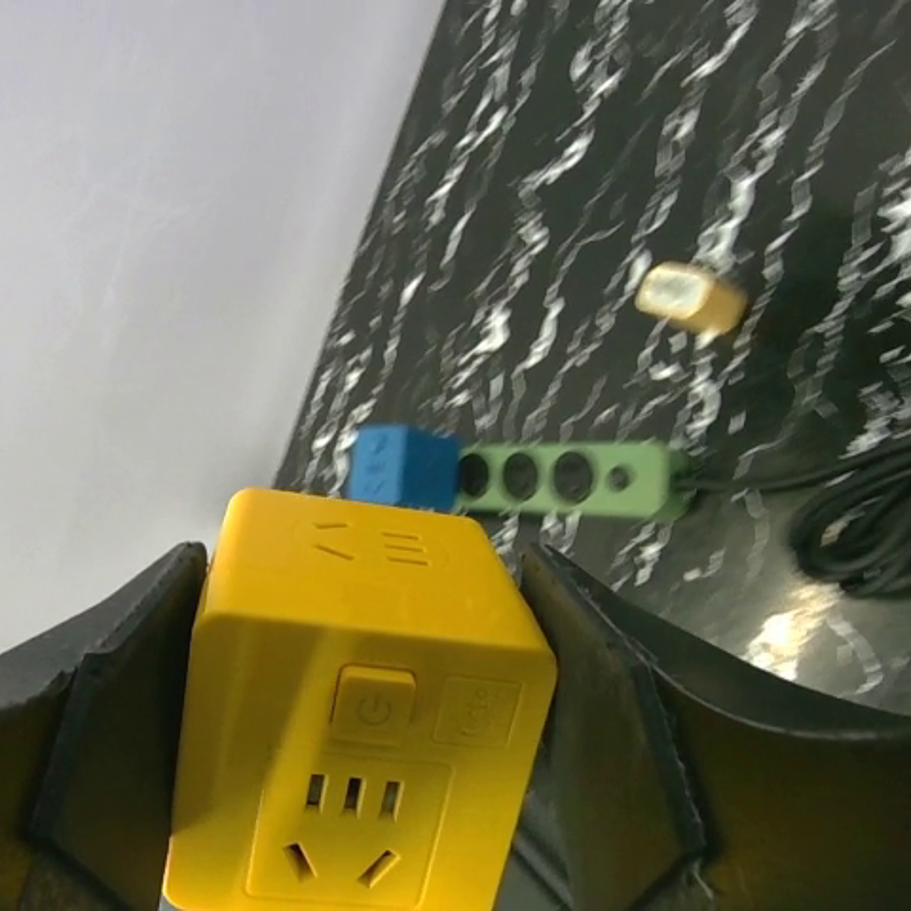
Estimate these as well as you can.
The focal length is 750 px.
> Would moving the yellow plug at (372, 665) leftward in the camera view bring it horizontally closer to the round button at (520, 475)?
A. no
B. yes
A
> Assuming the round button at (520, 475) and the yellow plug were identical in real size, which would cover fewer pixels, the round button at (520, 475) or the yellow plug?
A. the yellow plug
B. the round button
B
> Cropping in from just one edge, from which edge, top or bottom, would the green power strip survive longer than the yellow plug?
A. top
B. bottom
B
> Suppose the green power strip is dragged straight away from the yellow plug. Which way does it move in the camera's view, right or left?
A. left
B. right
B
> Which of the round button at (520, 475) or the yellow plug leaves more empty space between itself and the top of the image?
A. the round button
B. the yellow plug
B
